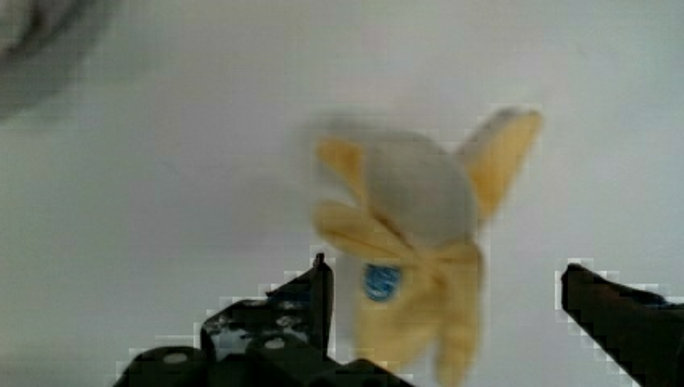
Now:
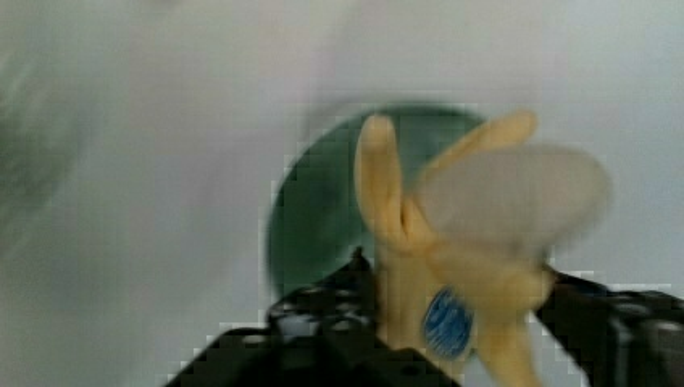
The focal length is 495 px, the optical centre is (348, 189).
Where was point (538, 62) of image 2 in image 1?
out of view
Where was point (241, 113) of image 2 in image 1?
out of view
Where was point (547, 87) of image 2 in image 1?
out of view
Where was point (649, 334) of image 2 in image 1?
on the gripper
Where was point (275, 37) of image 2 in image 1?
out of view
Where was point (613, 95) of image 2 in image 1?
out of view
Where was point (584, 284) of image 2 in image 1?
on the gripper
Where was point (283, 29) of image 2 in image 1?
out of view
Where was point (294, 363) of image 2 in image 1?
on the gripper
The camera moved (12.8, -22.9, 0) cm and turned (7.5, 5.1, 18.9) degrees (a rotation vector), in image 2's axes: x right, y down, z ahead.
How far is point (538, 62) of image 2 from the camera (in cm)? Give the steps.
Match in image 1: out of view, so can't triangulate
Depth by eye ~ 27.7 cm
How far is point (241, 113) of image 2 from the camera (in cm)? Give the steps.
Match in image 1: out of view, so can't triangulate
Depth by eye ~ 26.5 cm
